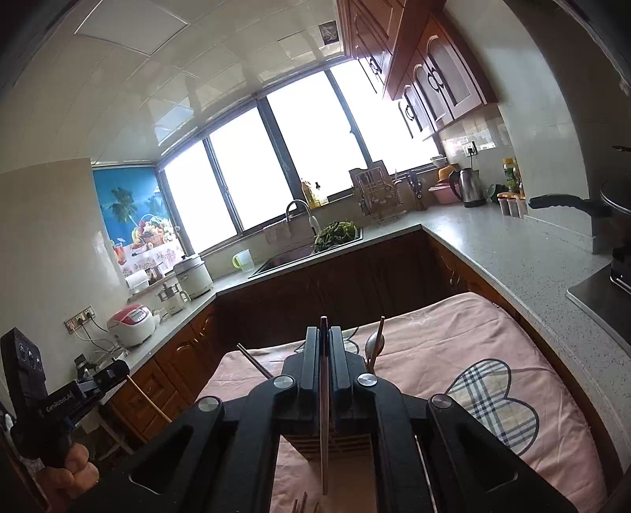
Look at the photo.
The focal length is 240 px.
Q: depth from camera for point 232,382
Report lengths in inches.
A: About 23.7in
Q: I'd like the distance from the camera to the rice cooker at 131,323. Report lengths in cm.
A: About 103.7cm
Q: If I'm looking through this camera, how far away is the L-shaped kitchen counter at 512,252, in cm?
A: About 54.1cm
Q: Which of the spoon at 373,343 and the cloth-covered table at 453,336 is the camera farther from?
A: The cloth-covered table
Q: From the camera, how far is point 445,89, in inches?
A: About 28.4in
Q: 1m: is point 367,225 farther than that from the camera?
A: Yes
